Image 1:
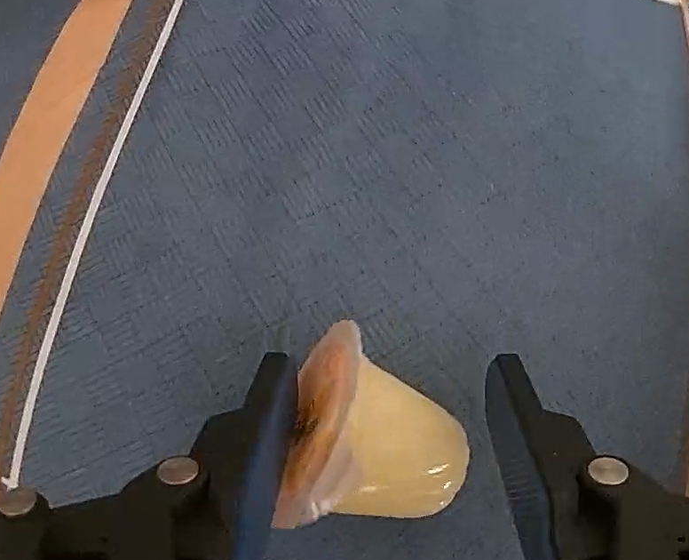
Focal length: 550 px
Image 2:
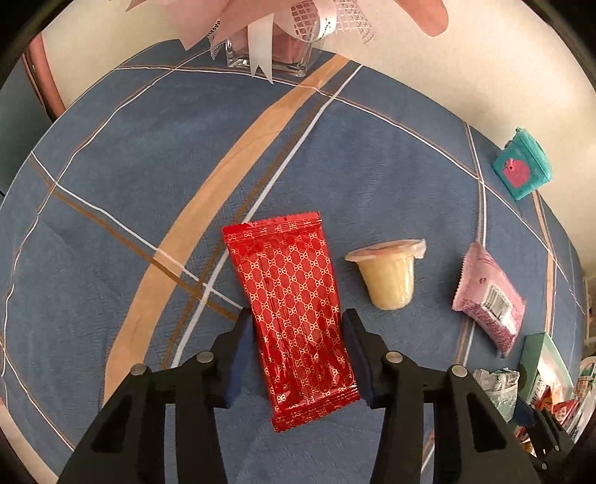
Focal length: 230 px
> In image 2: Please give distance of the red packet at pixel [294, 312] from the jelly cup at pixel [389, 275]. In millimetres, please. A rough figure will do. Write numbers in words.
Fifty-five millimetres
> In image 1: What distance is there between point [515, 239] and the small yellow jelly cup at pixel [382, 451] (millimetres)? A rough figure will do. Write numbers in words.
Seventy-seven millimetres
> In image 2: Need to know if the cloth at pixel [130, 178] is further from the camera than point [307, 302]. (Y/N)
Y
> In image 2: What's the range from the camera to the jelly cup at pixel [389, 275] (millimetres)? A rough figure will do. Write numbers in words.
One hundred sixteen millimetres
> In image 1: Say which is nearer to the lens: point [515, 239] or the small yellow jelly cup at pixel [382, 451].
The small yellow jelly cup at pixel [382, 451]
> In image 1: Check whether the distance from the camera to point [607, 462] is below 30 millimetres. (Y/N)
N
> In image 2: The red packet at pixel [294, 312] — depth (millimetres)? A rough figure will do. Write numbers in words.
One hundred seventeen millimetres
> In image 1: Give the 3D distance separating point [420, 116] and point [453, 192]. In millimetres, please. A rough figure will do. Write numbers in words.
Twenty-seven millimetres
